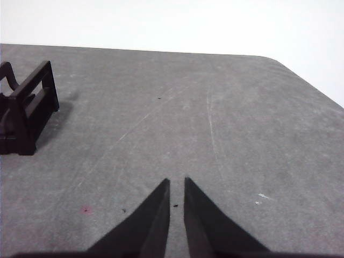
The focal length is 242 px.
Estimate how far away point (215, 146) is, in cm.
34.6
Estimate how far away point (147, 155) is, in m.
0.316
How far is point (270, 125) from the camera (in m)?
0.412
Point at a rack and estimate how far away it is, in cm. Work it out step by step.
Location: (27, 113)
Edge pixels: (29, 74), (29, 155)
Apparent span = 155 − 74 = 81 px
True span ≈ 9.8 cm
Distance from the camera = focal length × true span ÷ apparent span = 242 × 9.8 ÷ 81 = 29.3 cm
